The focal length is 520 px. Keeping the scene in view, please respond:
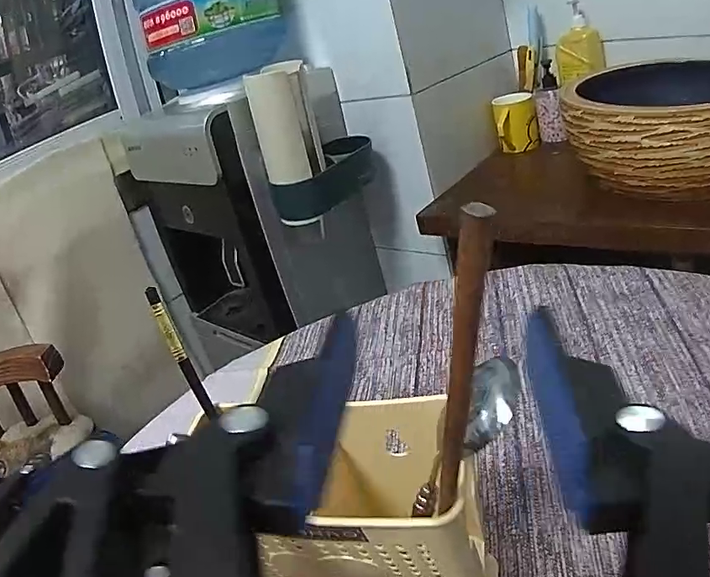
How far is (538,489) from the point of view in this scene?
0.334 metres

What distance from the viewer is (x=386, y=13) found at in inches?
28.37

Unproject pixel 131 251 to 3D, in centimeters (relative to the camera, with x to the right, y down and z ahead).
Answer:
(-45.1, -5.7, 97.1)

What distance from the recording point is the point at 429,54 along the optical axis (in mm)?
797

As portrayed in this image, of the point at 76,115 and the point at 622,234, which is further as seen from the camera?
the point at 76,115

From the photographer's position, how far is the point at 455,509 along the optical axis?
182 mm

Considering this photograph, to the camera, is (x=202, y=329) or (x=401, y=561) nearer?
(x=401, y=561)

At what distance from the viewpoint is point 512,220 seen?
0.705 meters

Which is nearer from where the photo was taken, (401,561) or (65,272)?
(401,561)

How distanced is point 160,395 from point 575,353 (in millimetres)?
898

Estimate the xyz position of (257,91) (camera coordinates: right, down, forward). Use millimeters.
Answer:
(-142, -267, 675)

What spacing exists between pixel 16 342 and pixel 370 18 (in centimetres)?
85.2

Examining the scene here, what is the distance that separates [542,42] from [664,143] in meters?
0.518

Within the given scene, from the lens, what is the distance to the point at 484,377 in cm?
21.0

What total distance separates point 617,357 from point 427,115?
54.9cm

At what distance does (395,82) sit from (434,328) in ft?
1.470

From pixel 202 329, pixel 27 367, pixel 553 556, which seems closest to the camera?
pixel 553 556

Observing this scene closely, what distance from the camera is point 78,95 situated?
0.884 m

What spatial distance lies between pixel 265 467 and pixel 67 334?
0.977m

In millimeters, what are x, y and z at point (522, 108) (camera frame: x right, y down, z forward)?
(316, -340, 904)

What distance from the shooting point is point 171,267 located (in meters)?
1.035

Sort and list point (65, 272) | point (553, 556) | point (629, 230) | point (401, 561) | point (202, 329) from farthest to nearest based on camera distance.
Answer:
point (202, 329) > point (65, 272) > point (629, 230) > point (553, 556) > point (401, 561)

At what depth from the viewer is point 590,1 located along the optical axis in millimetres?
832
